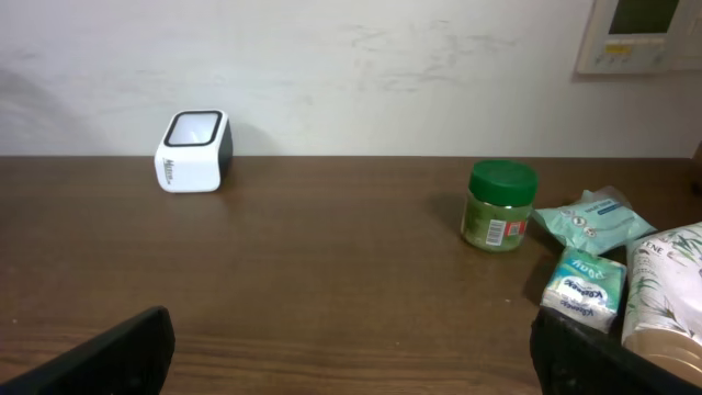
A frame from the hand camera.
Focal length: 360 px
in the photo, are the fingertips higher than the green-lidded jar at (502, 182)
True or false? False.
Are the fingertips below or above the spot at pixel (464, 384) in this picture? In the picture, the fingertips are above the spot at pixel (464, 384).
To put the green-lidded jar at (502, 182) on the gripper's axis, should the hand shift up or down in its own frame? For pointing at the green-lidded jar at (502, 182), the required vertical shift in the gripper's own frame is down.
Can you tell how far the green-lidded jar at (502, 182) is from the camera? Close to 35.1 cm.
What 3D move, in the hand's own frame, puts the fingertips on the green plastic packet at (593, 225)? You'd move 25.7 cm right, 11.1 cm down and 25.5 cm forward.
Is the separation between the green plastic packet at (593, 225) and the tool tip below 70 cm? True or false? True.
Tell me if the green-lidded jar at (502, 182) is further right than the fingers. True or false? True.
